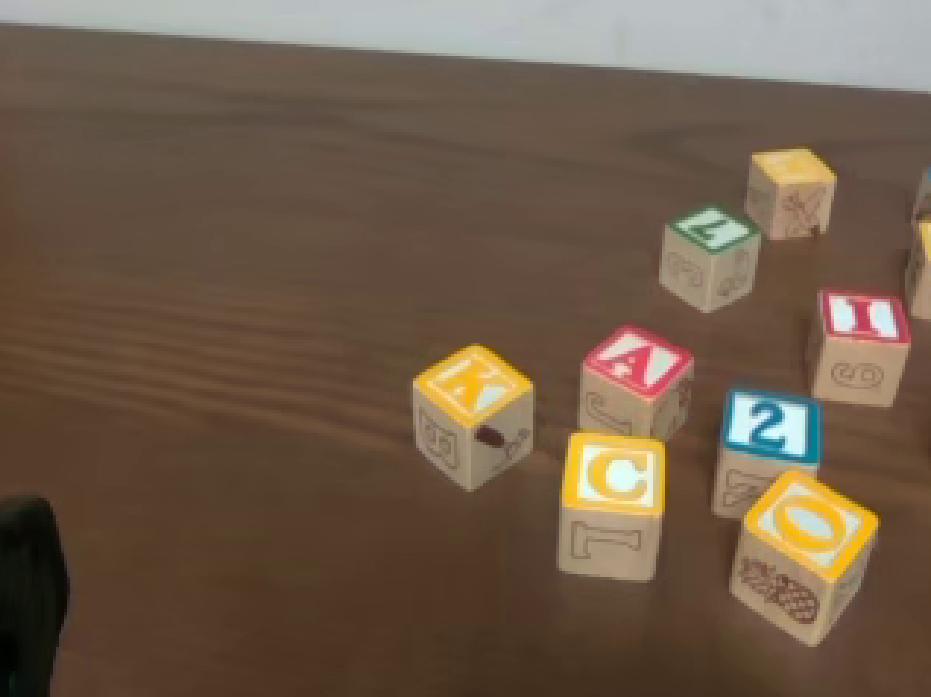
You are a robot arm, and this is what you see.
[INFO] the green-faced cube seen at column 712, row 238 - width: 3.9 cm
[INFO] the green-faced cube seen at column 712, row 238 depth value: 39.2 cm
